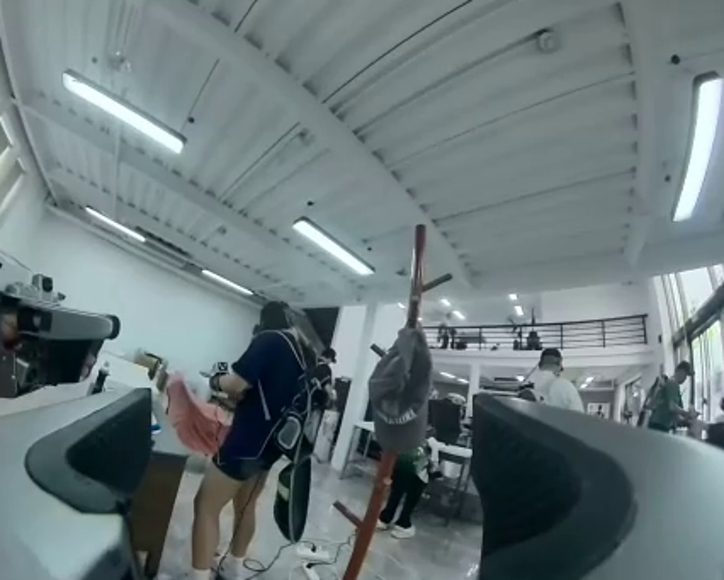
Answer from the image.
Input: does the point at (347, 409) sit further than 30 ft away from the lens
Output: No
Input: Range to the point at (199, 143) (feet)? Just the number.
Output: 6.0
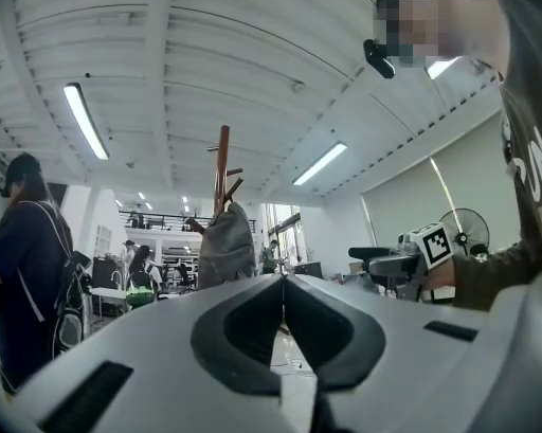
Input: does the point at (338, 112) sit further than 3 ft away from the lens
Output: Yes
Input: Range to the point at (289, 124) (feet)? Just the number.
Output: 6.1
